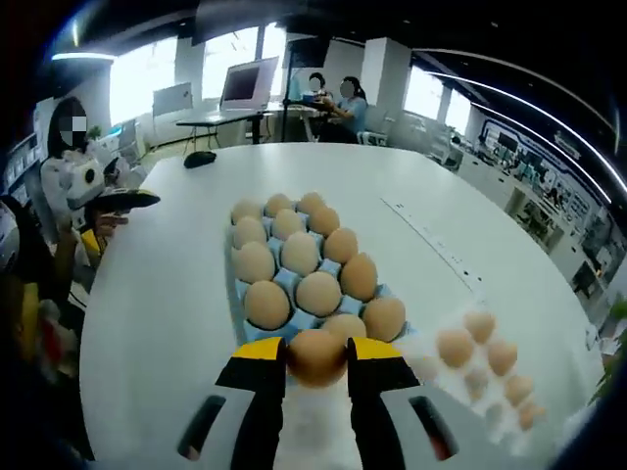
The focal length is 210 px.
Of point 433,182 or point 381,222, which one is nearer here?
point 381,222

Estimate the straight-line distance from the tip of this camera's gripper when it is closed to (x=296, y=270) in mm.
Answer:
94

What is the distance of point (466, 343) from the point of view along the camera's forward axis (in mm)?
161

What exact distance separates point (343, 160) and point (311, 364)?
0.653m

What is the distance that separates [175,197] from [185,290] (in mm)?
310

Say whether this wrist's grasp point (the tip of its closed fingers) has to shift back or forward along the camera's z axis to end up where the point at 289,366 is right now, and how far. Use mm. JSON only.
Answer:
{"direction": "back", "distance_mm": 23}

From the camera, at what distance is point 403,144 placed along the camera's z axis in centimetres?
211.3

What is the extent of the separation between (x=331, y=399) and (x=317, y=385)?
0.054 metres

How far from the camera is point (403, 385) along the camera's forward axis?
62 millimetres

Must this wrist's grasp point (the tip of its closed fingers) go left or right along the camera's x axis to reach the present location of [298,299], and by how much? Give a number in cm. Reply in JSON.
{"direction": "left", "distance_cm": 2.8}

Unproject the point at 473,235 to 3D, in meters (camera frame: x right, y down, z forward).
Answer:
(0.328, -0.014, 0.341)

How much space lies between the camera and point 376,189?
1.514 feet

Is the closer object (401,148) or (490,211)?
(490,211)

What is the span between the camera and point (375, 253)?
0.280 meters

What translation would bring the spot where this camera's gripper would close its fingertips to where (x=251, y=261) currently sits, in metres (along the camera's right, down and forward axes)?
(-0.078, -0.035, 0.075)

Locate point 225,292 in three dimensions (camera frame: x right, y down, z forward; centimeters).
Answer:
(-10.3, 5.7, 21.3)

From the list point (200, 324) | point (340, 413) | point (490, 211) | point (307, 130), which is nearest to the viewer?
point (340, 413)

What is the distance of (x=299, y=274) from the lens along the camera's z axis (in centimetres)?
21.2

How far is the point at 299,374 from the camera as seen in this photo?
100mm

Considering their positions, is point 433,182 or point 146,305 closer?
point 146,305

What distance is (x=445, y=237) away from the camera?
324 mm

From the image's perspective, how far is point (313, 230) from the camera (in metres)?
0.282

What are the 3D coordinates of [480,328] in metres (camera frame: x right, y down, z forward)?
(0.200, 0.106, 0.177)

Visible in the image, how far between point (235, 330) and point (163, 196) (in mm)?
434

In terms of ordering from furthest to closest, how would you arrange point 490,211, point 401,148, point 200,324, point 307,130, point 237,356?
point 401,148 > point 307,130 > point 490,211 > point 200,324 > point 237,356

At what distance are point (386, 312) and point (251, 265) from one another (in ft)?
0.449

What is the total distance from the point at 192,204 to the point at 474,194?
83.5 centimetres
